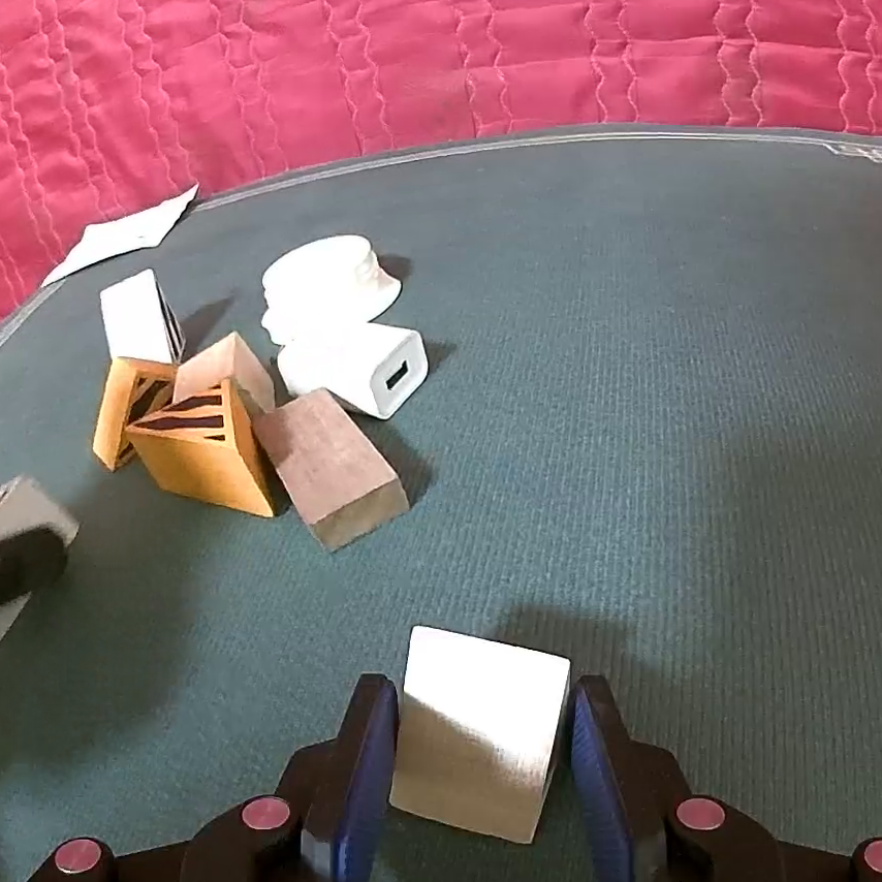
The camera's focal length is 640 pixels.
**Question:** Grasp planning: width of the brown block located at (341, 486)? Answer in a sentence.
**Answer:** For the brown block located at (341, 486), the width is 0.027 m.

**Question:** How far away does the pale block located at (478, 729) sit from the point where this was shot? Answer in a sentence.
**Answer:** The depth at the pale block located at (478, 729) is 0.112 m.

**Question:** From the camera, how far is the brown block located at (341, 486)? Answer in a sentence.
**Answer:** From where the picture was taken, the brown block located at (341, 486) is about 0.171 m away.

